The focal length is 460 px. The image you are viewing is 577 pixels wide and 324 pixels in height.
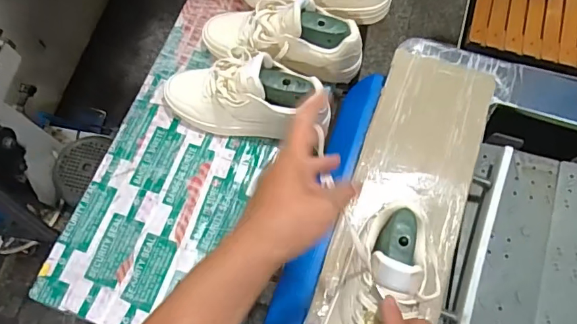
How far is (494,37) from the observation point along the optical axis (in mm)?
877

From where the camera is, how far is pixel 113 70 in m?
1.574

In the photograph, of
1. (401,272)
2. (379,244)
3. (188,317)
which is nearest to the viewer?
(188,317)

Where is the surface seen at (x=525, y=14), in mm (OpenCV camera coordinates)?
(471, -294, 904)

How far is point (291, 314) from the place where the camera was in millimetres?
673

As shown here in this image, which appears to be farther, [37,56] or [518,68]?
[37,56]

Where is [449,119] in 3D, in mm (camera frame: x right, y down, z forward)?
(240, -63, 681)

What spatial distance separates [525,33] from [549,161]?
30.5 centimetres

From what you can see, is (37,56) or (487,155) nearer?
(487,155)

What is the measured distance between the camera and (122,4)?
5.253ft

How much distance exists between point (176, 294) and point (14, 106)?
82.4 cm

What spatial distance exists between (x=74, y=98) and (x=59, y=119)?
4.03 inches

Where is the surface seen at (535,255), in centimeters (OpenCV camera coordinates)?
(36.0, 13.6, 66.2)

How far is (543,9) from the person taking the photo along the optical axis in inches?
35.53

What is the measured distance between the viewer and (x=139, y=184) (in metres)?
0.752

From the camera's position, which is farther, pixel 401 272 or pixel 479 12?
pixel 479 12

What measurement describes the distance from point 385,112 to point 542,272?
1.052ft

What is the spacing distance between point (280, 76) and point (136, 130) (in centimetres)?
28.0

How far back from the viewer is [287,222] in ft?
1.186

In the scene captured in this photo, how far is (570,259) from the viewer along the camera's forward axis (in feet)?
2.146

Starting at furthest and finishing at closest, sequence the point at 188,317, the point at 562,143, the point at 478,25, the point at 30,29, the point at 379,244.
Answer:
the point at 30,29 → the point at 478,25 → the point at 562,143 → the point at 379,244 → the point at 188,317

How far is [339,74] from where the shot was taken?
2.475ft

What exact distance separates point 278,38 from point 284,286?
1.255 feet
